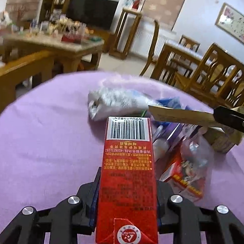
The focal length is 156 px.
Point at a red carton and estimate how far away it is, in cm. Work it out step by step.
Location: (126, 179)
Edges: (100, 182), (156, 181)
Size in the image = sqrt((156 - 100)^2 + (182 - 181)^2) = 56 px
Physical size ≈ 3.2 cm
Distance from the camera = focal length * physical size / size in the image = 156 * 3.2 / 56 = 8.9 cm
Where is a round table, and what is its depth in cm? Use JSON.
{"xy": [34, 146], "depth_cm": 16.0}
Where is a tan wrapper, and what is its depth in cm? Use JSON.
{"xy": [181, 116], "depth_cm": 16.8}
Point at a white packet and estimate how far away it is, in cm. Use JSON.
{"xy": [114, 103], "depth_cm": 22.4}
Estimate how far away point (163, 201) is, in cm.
8.1
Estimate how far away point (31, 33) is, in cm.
157.6
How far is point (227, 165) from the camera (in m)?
0.249
